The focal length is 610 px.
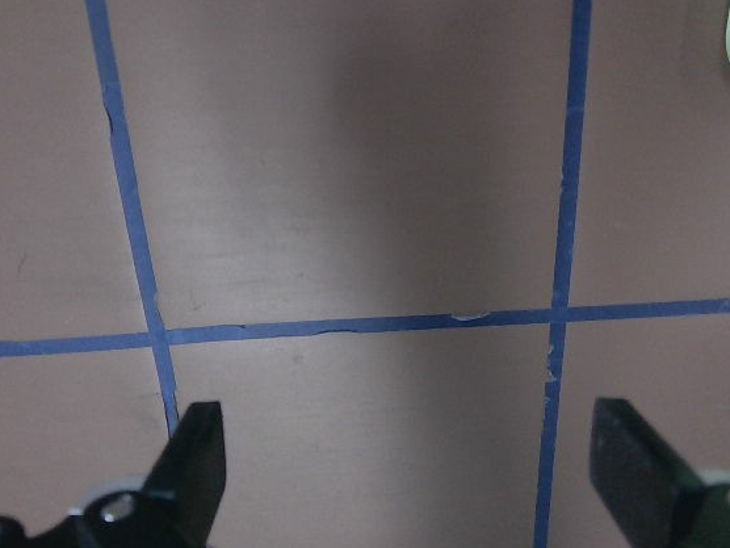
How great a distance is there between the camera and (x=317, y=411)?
38.5 centimetres

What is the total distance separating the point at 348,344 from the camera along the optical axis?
369 millimetres

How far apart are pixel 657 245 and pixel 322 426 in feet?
0.748

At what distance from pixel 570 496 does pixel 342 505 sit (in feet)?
0.506

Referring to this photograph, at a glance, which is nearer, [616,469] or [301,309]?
[616,469]

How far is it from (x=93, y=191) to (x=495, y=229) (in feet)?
0.726

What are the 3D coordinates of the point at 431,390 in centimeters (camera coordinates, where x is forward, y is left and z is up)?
(38.2, -4.1, -7.3)

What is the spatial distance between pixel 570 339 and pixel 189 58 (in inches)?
10.52

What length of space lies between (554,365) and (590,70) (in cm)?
17.4

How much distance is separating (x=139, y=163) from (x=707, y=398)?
0.371 m

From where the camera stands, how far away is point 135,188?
330 mm

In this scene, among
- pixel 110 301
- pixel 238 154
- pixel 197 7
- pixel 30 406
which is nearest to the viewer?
pixel 197 7

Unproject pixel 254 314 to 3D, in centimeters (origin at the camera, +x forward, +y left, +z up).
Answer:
(36.0, 6.5, -2.4)

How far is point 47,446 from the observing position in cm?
39.0

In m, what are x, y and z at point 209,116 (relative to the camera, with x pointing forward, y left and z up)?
(0.318, 0.081, 0.082)

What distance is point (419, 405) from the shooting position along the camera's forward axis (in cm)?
38.6

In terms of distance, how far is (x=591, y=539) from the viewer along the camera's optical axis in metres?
0.432

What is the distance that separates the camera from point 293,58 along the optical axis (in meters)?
0.308

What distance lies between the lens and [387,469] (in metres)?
0.403

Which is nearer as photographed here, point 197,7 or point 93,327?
point 197,7

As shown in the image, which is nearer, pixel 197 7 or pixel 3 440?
pixel 197 7

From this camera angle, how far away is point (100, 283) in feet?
1.149

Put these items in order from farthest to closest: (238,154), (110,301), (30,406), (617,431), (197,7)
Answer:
1. (30,406)
2. (110,301)
3. (238,154)
4. (197,7)
5. (617,431)
